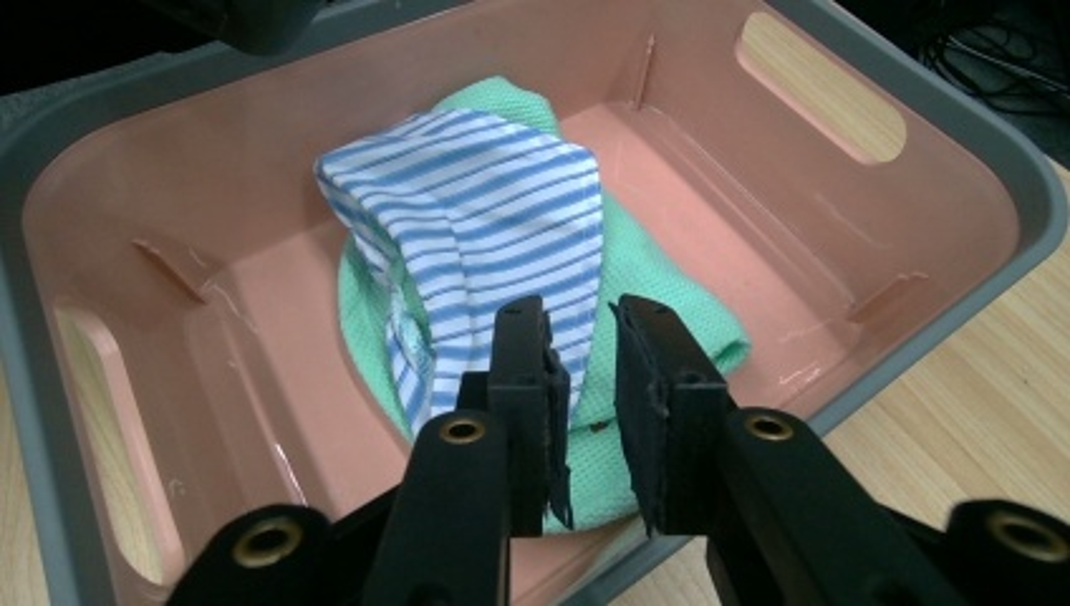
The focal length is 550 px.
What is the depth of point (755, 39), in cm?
30.9
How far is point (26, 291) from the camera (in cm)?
13.2
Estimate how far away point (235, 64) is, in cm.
18.1
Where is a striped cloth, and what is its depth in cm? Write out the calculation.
Position in the image: (463, 195)
Edge pixels: (374, 280), (601, 244)
Size in pixels = √((601 - 374)² + (280 - 244)²) = 230 px
Real size ≈ 8.9 cm
Depth = focal length · real size / size in pixels = 550 · 8.9 / 230 = 21.3 cm
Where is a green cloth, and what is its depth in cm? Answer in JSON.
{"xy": [639, 271], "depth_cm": 21.1}
